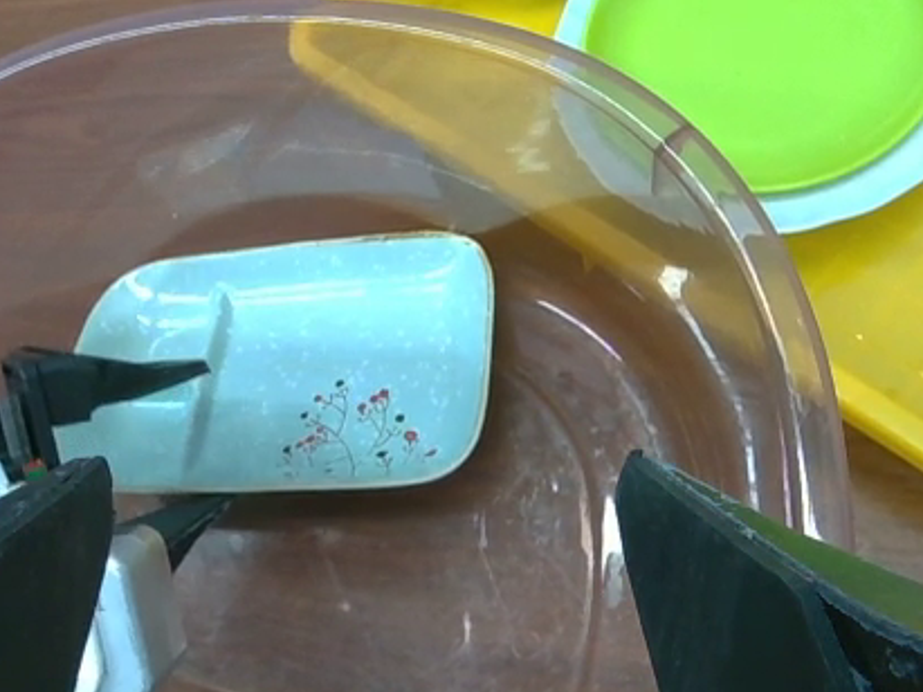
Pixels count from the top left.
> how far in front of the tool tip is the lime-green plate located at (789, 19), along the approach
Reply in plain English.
Looking down the gripper's axis, the fingertips are behind the lime-green plate located at (789, 19) by 28.7 centimetres.
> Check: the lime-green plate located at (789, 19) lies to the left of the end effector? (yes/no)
No.
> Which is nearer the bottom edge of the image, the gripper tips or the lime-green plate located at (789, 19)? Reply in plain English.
The gripper tips are nearer the bottom of the image than the lime-green plate located at (789, 19).
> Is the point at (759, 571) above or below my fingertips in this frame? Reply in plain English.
In the frame, the point at (759, 571) is below the fingertips.
